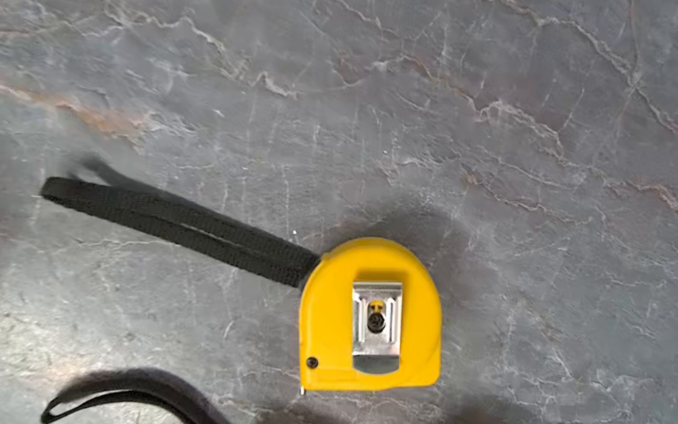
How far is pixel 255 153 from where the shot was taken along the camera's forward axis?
0.20 metres

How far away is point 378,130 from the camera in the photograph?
19.9cm

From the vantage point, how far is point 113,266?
19.8 centimetres

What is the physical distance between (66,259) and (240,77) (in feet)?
0.32

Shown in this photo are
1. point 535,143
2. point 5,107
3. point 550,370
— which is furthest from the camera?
point 550,370

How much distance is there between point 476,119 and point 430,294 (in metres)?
0.07

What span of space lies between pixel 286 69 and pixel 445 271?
0.351 ft

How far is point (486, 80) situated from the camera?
0.20m

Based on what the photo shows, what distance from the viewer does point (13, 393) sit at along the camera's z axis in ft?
0.67

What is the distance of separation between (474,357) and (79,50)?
20.6cm

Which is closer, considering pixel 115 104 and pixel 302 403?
pixel 115 104

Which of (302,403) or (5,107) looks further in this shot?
(302,403)

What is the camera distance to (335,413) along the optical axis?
0.22 meters

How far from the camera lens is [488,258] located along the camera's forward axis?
21.4 cm

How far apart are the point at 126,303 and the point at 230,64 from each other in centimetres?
10.2

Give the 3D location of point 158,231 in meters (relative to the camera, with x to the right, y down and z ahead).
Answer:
(-0.073, 0.007, 0.196)

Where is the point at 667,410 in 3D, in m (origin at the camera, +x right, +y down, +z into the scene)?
(0.167, 0.094, 0.238)

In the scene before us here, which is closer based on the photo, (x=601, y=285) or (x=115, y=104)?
(x=115, y=104)

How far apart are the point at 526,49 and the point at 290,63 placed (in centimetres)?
10.1

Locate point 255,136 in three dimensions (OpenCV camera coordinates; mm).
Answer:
(-34, -29, 194)

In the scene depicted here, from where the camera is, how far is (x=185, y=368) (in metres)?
0.21

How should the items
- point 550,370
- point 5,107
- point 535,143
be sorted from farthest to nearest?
point 550,370
point 535,143
point 5,107

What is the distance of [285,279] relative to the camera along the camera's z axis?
0.20 metres
